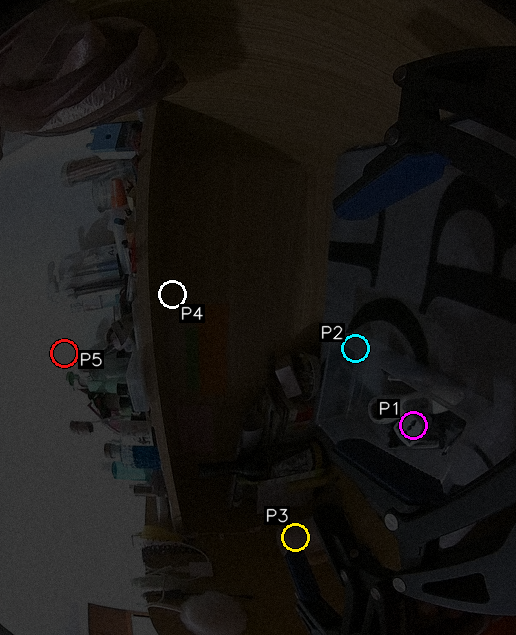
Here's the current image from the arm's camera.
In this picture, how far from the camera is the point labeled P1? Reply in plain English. I'd estimate 24.6 cm.
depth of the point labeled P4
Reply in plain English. The depth is 50.9 cm.
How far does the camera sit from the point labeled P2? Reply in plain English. About 33.8 cm from the camera.
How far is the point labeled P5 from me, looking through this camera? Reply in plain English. About 48.7 cm from the camera.
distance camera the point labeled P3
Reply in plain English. The depth is 37.7 cm.
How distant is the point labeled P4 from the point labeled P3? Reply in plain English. Around 55.1 cm, point to point.
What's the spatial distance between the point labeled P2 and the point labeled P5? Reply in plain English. Straight line: 60.5 cm.
